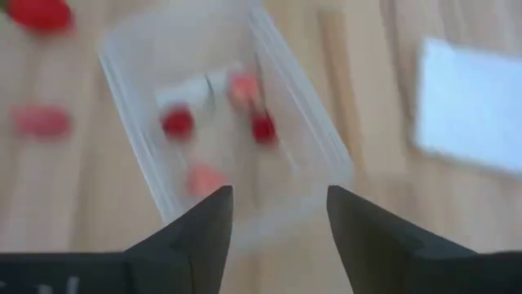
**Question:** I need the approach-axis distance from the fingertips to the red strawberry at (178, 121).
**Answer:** 11.9 cm

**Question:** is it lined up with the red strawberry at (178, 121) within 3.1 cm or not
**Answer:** no

